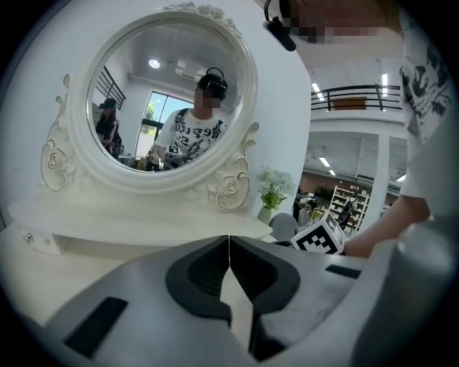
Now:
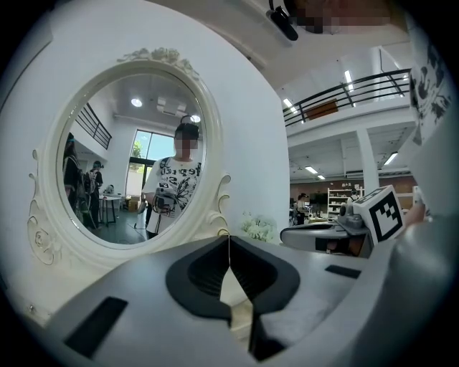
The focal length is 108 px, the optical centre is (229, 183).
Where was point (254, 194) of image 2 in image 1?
[273, 154]
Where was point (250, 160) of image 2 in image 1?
[275, 121]
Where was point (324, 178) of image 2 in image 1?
[335, 175]
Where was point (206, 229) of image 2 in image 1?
[230, 167]
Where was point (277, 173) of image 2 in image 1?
[295, 144]
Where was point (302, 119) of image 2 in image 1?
[327, 107]
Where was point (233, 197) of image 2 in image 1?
[256, 148]
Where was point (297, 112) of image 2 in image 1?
[324, 99]
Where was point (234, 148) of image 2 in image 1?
[263, 105]
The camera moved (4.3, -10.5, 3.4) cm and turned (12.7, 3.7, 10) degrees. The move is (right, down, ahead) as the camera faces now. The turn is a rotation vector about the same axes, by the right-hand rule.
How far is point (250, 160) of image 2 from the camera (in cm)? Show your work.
Match in image 1: (275, 121)
Lens distortion: too large to triangulate
Estimated depth ≈ 45.4 cm
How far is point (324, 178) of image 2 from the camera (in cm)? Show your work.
Match in image 1: (335, 175)
Lens distortion: too large to triangulate
Estimated depth ≈ 412.1 cm
